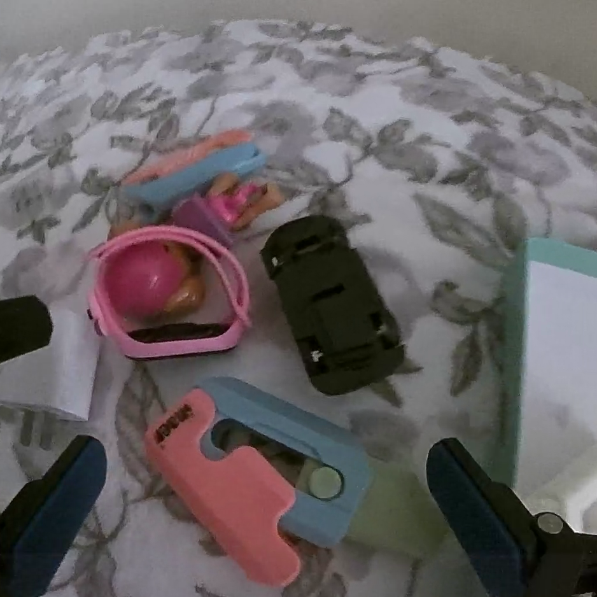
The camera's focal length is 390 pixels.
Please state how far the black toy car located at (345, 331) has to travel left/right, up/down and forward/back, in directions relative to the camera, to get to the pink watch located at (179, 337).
left 0.060 meters; down 0.002 meters; forward 0.016 meters
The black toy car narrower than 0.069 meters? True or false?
true
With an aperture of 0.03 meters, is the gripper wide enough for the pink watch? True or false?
false
